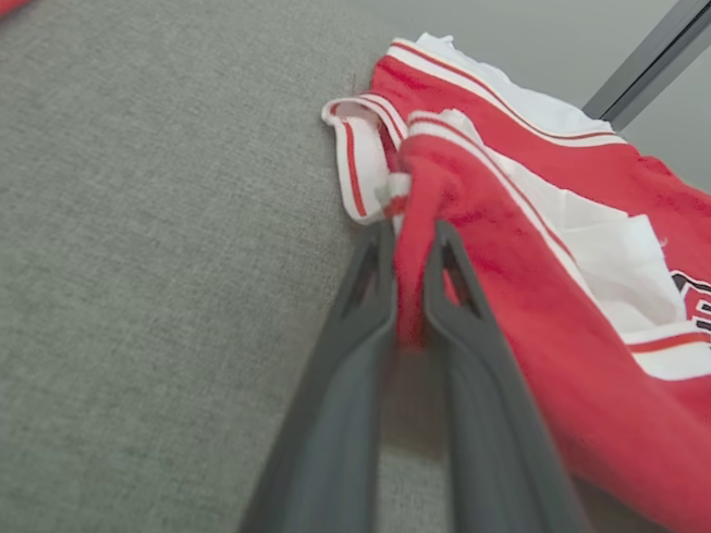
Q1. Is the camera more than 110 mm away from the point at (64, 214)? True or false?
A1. True

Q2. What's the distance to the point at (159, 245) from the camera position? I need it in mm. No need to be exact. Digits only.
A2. 167

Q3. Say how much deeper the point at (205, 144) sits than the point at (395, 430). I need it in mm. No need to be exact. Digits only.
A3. 37

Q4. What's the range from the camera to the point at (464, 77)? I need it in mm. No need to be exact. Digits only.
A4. 278

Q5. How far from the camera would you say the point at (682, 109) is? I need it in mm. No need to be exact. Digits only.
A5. 605

